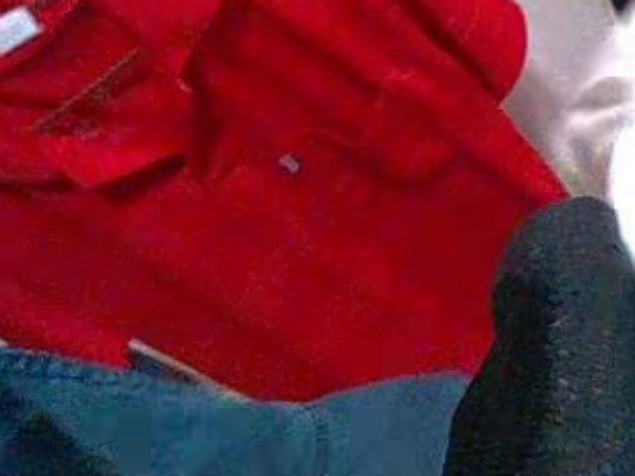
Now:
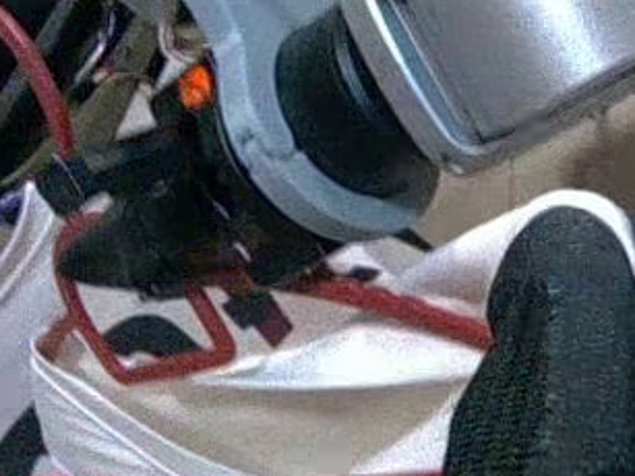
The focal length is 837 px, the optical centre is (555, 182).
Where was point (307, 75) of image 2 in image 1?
out of view
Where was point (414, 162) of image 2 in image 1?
out of view
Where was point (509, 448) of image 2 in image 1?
on the gripper
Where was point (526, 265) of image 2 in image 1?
on the gripper
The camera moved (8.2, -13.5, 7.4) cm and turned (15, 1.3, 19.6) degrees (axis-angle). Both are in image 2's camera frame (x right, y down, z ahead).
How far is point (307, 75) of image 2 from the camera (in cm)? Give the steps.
In image 1: out of view, so can't triangulate
Depth by eye ≈ 18.8 cm
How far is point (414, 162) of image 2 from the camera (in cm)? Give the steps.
In image 1: out of view, so can't triangulate
Depth by eye ≈ 19.6 cm
